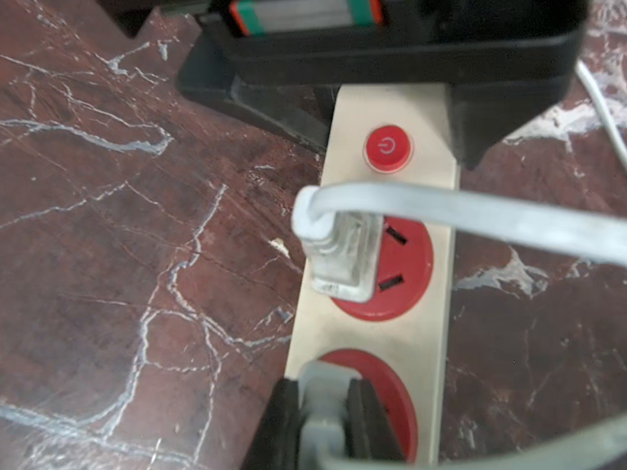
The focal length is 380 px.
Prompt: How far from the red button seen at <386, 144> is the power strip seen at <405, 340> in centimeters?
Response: around 5.9 cm

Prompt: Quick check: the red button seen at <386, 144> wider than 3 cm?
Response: no

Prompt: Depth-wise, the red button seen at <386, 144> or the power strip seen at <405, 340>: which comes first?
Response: the power strip

